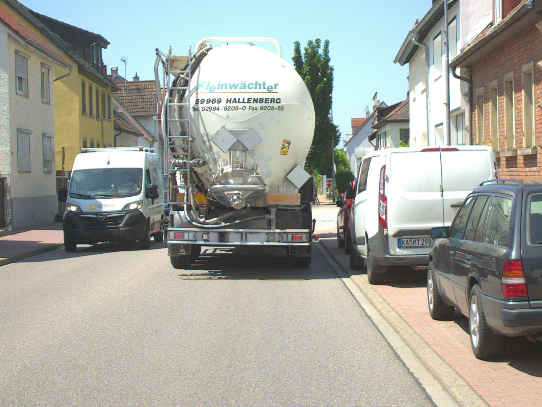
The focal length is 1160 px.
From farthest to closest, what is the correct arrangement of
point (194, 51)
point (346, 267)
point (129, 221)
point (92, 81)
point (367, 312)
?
1. point (92, 81)
2. point (129, 221)
3. point (346, 267)
4. point (194, 51)
5. point (367, 312)

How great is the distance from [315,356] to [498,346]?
175 centimetres

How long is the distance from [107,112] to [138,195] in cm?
3136

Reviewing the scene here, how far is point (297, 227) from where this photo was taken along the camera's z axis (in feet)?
59.9

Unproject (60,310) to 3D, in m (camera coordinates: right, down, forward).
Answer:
(-2.57, 1.30, 14.22)

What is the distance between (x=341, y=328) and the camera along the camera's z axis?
1230 cm

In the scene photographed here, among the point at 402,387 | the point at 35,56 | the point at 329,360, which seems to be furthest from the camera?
the point at 35,56

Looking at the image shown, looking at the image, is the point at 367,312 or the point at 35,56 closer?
the point at 367,312

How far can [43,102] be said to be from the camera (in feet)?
143

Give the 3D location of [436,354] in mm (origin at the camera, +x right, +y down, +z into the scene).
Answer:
(1457, 1318, 10215)

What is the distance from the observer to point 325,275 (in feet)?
63.0

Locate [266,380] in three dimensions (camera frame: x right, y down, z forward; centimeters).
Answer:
(-3, 136, 902)

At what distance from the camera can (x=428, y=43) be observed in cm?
3879

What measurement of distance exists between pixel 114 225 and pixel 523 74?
10.2 m

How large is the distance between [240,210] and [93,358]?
1082 cm

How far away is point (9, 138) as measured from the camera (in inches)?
1568

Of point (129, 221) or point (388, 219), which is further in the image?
point (129, 221)

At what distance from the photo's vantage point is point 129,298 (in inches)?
603

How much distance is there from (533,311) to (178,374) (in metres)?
2.84

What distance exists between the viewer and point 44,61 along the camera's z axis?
144 feet

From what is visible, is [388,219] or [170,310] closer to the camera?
[170,310]

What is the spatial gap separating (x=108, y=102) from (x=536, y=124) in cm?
3941

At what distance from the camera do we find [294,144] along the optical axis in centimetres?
1830
